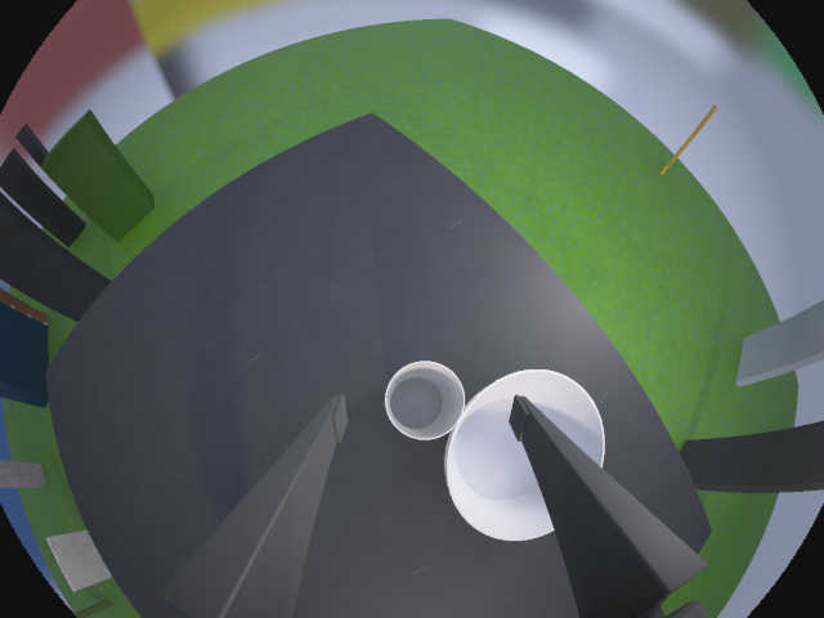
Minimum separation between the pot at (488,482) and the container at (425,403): 0.6 centimeters
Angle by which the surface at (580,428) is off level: 74°
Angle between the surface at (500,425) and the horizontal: 0°
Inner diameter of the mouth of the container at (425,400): 6.8 centimeters
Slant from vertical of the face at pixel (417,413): 90°
